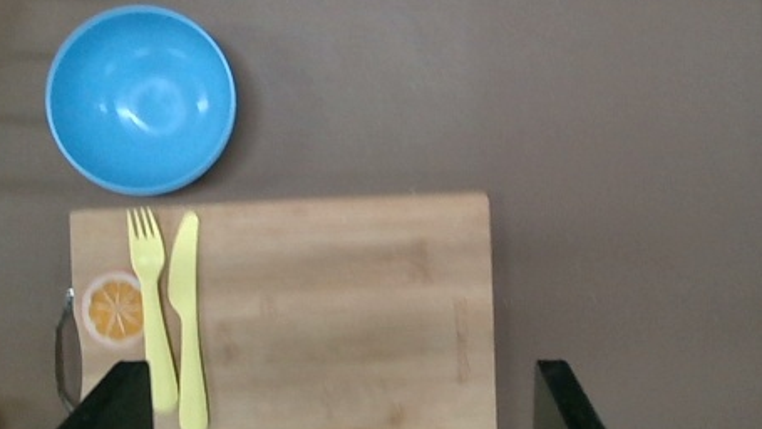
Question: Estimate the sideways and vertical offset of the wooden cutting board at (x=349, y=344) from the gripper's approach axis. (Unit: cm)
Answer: The gripper should go 1.9 cm left and 13.7 cm down.

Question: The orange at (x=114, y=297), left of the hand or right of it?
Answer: For the orange at (x=114, y=297), it's left.

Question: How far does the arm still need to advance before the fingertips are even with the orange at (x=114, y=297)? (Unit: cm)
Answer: Still 32.8 cm.

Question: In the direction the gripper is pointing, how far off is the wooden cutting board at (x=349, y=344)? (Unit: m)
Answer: Approx. 0.335 m.

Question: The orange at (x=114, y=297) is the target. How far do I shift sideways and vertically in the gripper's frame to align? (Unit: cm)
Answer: To line the gripper up with the orange at (x=114, y=297) in its own frame, it should move 20.0 cm left and 9.7 cm down.

